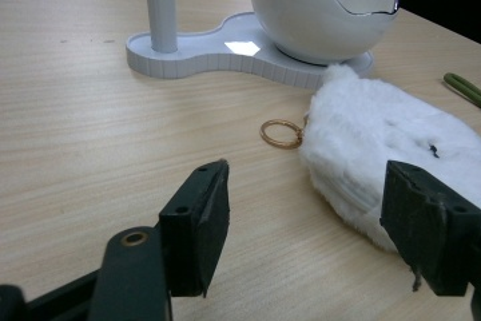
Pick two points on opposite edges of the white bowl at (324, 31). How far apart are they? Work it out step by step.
Physical size ≈ 10.1 cm
Opposite edges: (266, 32), (382, 32)
Apparent size = 382 - 266 = 116 px
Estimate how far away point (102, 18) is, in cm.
29.1
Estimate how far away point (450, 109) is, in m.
0.30
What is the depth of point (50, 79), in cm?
19.7
